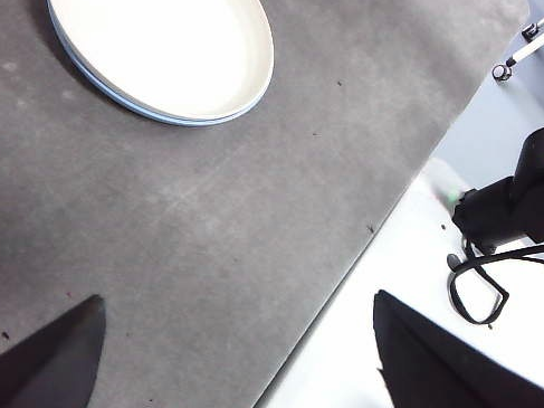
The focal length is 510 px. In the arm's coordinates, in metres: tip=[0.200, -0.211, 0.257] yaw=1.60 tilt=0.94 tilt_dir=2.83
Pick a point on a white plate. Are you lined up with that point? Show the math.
White plate: at (154, 8)
Spot straight below the gripper: (83, 405)
Gap right in the image ≈ 0.013 m
Gap up in the image ≈ 0.326 m
Image right, in the arm's axes = (cos(yaw), sin(yaw)) = (cos(1.60), sin(1.60)) = (-0.029, 1.000)
Image up, in the arm's axes = (-sin(yaw), cos(yaw)) = (-1.000, -0.029)
Move = gap right × image right + gap up × image up = 0.013 × (-0.029, 1.000) + 0.326 × (-1.000, -0.029) = (-0.326, 0.004) m
New position = tip + move = (0.200, -0.211) + (-0.326, 0.004) = (-0.126, -0.207) m
Distance to move = √((-0.326)² + 0.004²) = 0.326 m
Lined up (within 0.02 m)? 0.326 ≥ 0.02, so no
